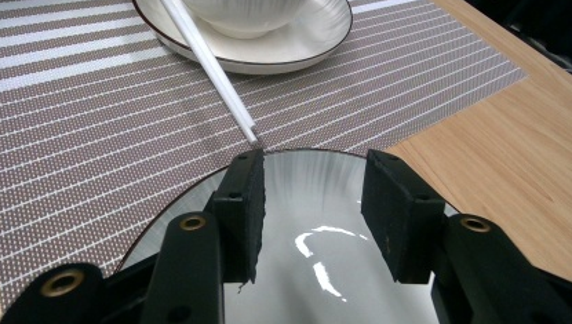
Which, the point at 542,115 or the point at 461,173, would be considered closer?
the point at 461,173

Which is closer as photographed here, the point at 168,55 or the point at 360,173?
the point at 360,173

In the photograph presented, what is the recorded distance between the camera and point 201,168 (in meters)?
0.184

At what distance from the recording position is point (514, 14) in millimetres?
1180

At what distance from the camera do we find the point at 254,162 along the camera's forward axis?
0.092 meters

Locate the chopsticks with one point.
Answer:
(248,134)

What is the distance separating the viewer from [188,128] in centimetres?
19.9

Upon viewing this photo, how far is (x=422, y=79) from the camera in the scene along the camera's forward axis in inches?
10.86

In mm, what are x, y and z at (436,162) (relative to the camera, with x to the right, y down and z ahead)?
(111, 0, 222)

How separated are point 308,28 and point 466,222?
0.243 meters

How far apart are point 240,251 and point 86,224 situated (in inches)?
4.88

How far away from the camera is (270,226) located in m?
0.155

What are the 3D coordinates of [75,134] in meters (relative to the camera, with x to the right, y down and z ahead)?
(-0.130, -0.017, 0.182)

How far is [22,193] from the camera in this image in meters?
0.158

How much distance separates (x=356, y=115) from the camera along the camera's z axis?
23.4 cm

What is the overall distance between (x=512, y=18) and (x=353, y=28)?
4.268 feet

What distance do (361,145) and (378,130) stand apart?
0.023 metres
